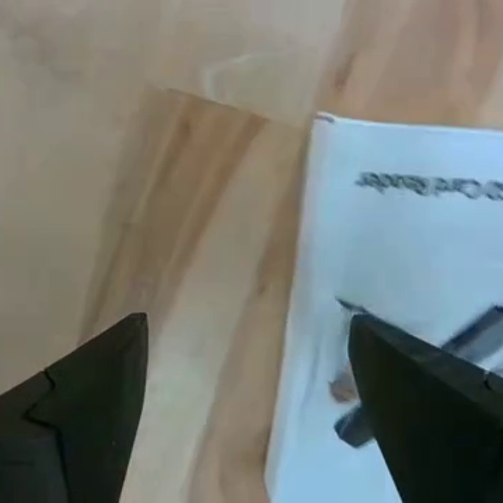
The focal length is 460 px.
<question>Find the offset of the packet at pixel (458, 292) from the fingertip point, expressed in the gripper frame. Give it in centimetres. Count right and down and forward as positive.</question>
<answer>5.7, -0.5, 1.4</answer>
